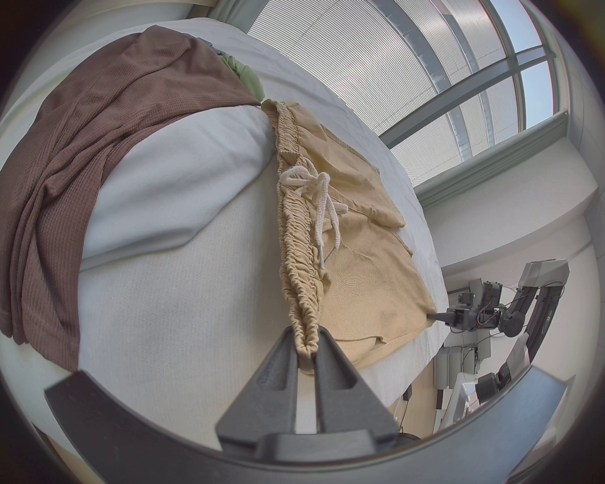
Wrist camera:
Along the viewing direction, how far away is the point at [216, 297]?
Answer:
roughly 122 millimeters
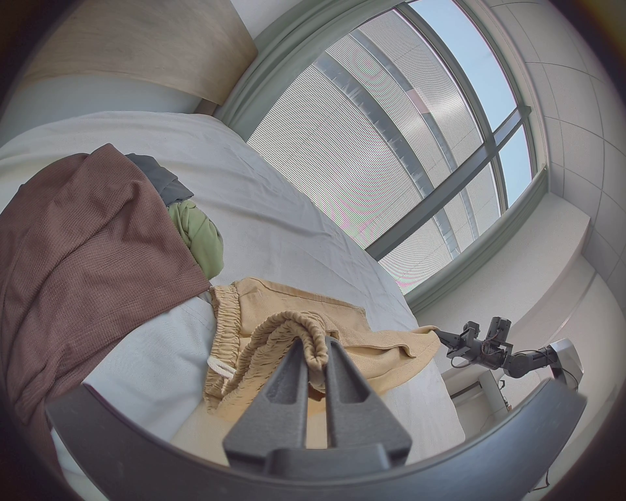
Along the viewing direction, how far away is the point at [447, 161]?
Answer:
roughly 1103 millimeters
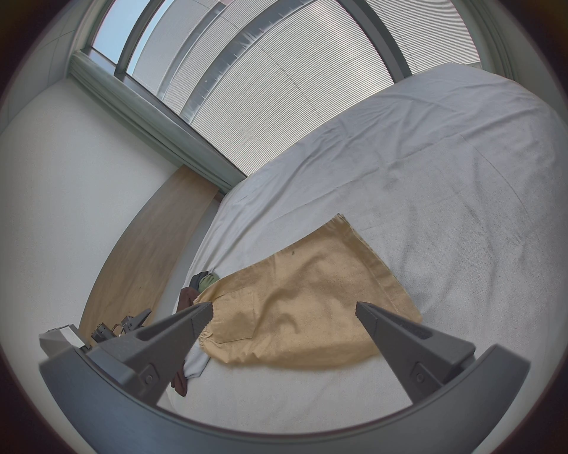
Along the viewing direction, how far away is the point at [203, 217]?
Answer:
roughly 1137 millimeters
